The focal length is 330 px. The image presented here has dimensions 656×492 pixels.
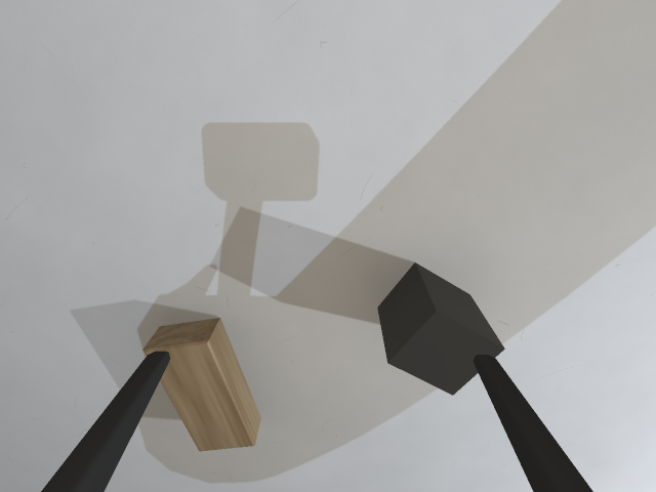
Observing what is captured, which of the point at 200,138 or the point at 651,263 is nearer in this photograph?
the point at 200,138

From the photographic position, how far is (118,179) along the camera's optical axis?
0.541 ft

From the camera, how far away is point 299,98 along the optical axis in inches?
5.79

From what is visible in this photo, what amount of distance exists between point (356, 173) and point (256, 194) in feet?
0.165

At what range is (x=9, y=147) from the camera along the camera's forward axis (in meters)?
0.159

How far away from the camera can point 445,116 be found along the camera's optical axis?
0.488 feet

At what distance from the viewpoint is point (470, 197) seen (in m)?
0.164

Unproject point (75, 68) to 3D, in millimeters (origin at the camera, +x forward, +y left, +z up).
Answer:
(144, 109, 77)

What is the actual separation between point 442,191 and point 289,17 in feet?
0.332

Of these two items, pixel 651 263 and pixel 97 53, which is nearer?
pixel 97 53

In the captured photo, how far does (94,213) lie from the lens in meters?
0.173

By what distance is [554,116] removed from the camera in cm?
14.8

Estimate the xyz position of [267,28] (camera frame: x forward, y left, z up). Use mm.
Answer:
(136, 25, 89)

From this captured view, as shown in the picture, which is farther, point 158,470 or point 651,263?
point 158,470

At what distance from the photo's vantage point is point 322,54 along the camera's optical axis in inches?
5.49

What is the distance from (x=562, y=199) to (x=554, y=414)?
0.160 metres

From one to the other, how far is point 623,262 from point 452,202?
102 millimetres
